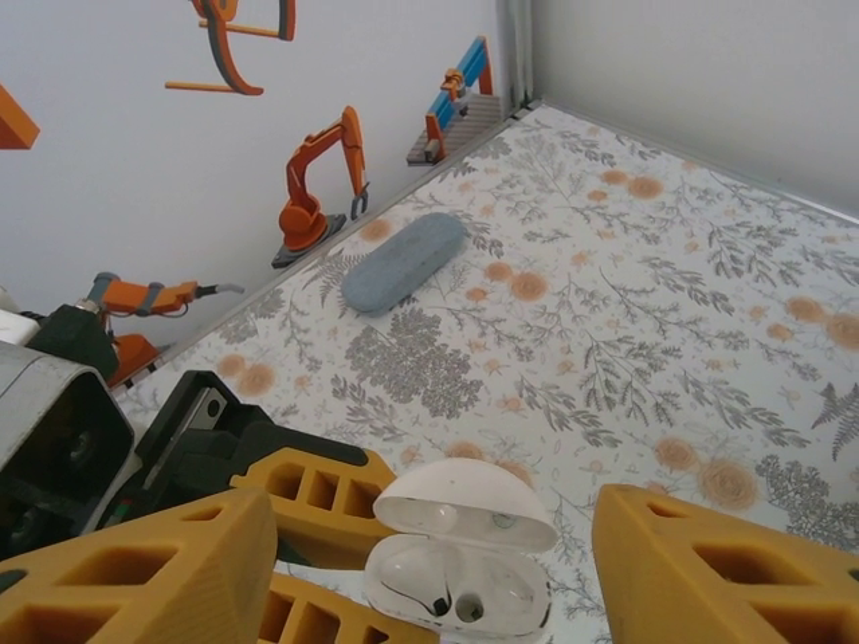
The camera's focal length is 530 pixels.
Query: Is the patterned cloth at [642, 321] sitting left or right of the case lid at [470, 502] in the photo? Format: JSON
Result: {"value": "right"}
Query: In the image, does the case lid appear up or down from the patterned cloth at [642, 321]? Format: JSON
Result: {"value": "down"}
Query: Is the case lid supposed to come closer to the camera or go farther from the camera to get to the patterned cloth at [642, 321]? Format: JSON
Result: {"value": "farther"}
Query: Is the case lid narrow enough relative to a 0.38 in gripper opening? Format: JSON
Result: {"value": false}
